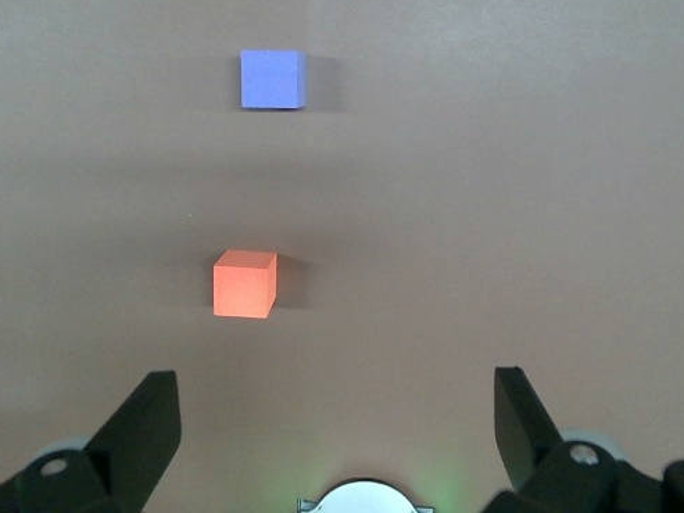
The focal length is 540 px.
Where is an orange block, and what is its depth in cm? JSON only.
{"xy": [244, 273], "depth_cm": 60.9}
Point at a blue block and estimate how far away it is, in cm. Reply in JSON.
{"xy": [275, 75], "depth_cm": 56.5}
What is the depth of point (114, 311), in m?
0.688
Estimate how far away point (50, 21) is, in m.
0.621
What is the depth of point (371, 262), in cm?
66.5
